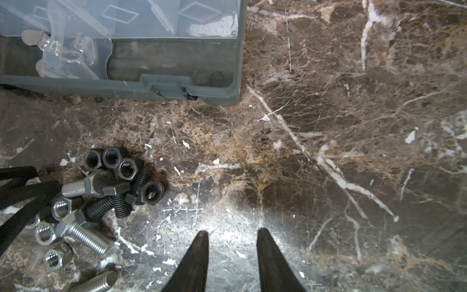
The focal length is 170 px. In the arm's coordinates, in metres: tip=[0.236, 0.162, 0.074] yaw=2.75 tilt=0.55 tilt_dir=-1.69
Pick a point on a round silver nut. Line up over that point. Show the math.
Round silver nut: pixel (44, 232)
Spot straight below the gripper: (243, 204)
Gap right in the picture ≈ -0.212 m
Gap up in the picture ≈ -0.032 m
Picture right, in the arm's axes = (cos(yaw), sin(yaw)) = (cos(2.75), sin(2.75)) = (-0.924, 0.382)
Picture up, in the arm's axes = (-sin(yaw), cos(yaw)) = (-0.382, -0.924)
Move = gap right · picture right + gap up · picture up = -0.212 · (-0.924, 0.382) + (-0.032) · (-0.382, -0.924) = (0.208, -0.051) m
New position = tip + move = (0.236, 0.162) + (0.208, -0.051) = (0.444, 0.111) m
Distance to move = √(0.208² + (-0.051)²) = 0.214 m
Already lined up (within 0.02 m)? 0.214 ≥ 0.02, so no
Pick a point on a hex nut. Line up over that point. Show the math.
Hex nut: pixel (59, 256)
Spot straight below the gripper: (243, 204)
Gap right in the picture ≈ -0.192 m
Gap up in the picture ≈ -0.053 m
Picture right, in the arm's axes = (cos(yaw), sin(yaw)) = (cos(2.75), sin(2.75)) = (-0.924, 0.382)
Picture up, in the arm's axes = (-sin(yaw), cos(yaw)) = (-0.382, -0.924)
Move = gap right · picture right + gap up · picture up = -0.192 · (-0.924, 0.382) + (-0.053) · (-0.382, -0.924) = (0.198, -0.024) m
New position = tip + move = (0.236, 0.162) + (0.198, -0.024) = (0.434, 0.138) m
Distance to move = √(0.198² + (-0.024)²) = 0.199 m
Already lined up (within 0.02 m)? 0.199 ≥ 0.02, so no
